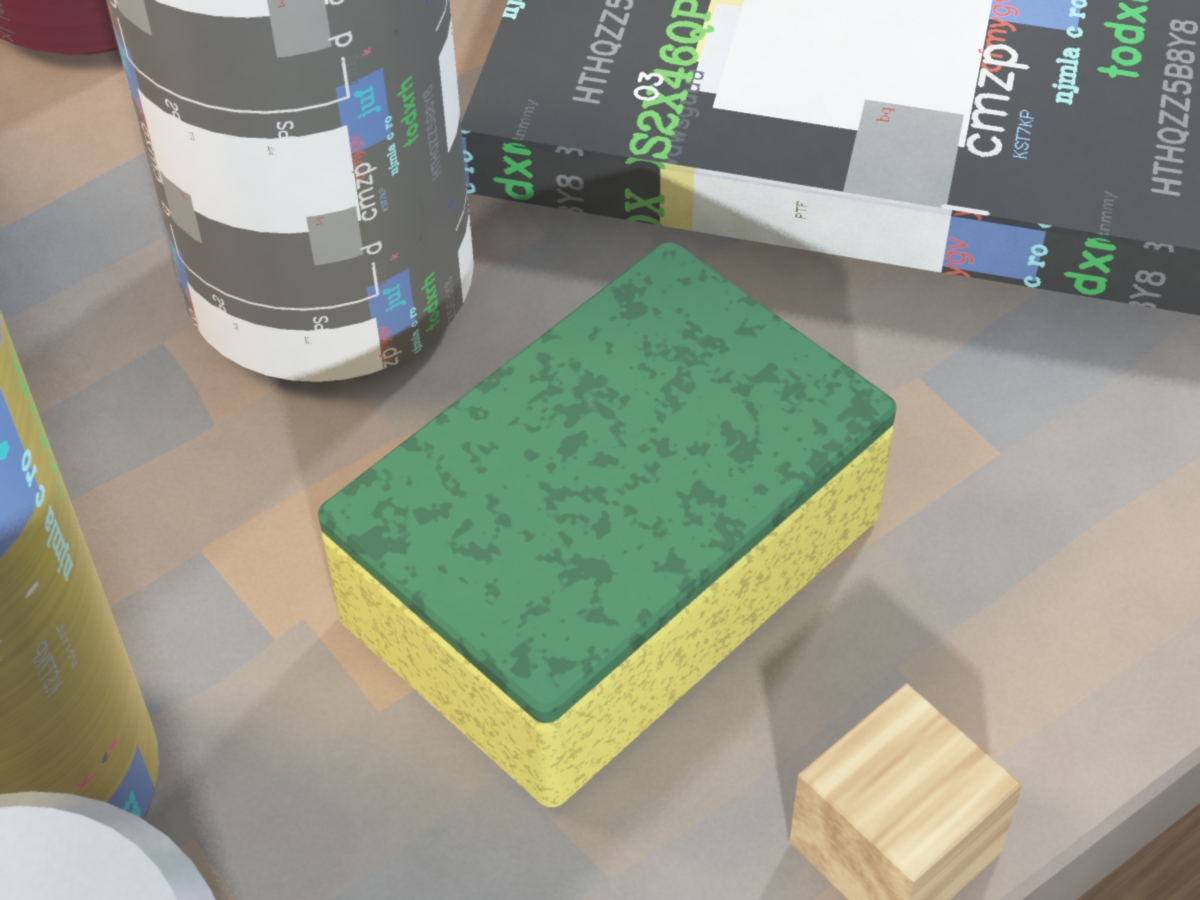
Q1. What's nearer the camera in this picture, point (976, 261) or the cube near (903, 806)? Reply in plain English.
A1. Checking point (976, 261) against the cube near (903, 806), the one with less depth is the cube near (903, 806).

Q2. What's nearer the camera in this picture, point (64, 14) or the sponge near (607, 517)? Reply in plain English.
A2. Checking point (64, 14) against the sponge near (607, 517), the one with less depth is the sponge near (607, 517).

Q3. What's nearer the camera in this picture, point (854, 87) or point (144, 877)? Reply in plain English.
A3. Checking point (854, 87) against point (144, 877), the one with less depth is point (144, 877).

